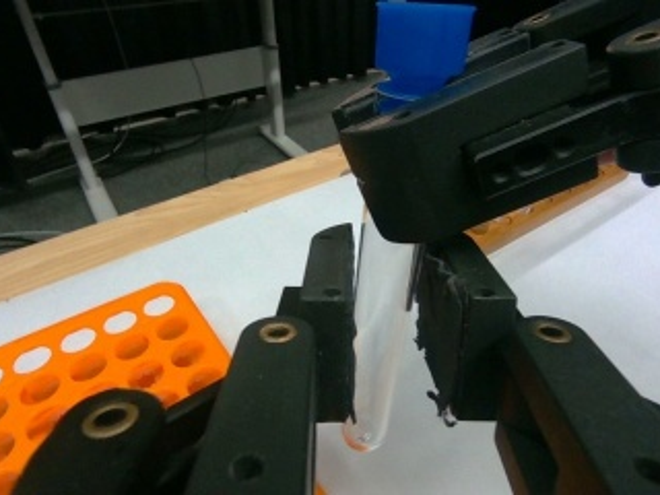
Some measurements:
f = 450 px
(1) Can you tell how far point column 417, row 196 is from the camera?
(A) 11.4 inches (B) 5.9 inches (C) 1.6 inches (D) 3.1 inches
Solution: (D)
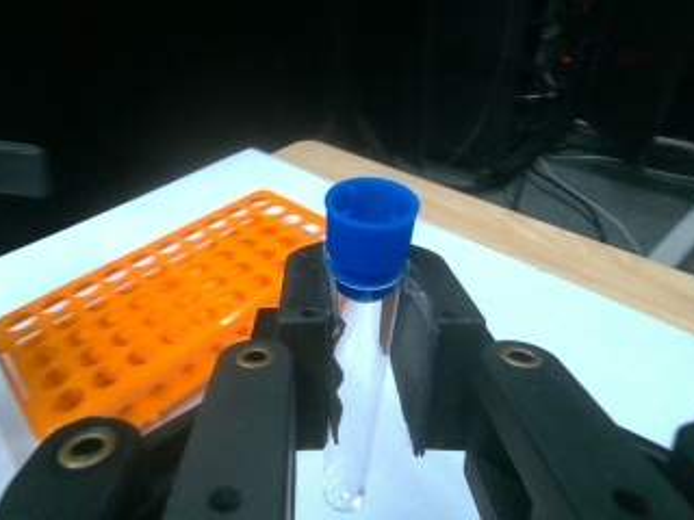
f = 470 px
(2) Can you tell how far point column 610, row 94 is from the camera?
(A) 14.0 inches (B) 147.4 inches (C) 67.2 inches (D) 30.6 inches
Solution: (C)
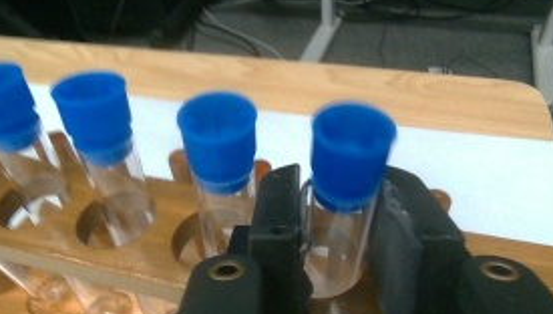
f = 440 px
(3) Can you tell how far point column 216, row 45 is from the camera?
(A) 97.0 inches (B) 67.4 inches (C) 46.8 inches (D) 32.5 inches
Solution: (B)
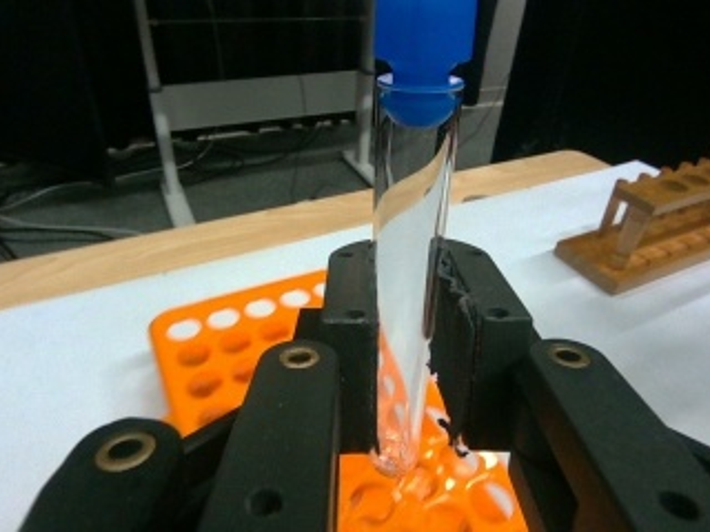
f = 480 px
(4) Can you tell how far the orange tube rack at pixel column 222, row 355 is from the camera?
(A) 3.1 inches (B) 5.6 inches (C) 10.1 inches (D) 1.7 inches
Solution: (C)
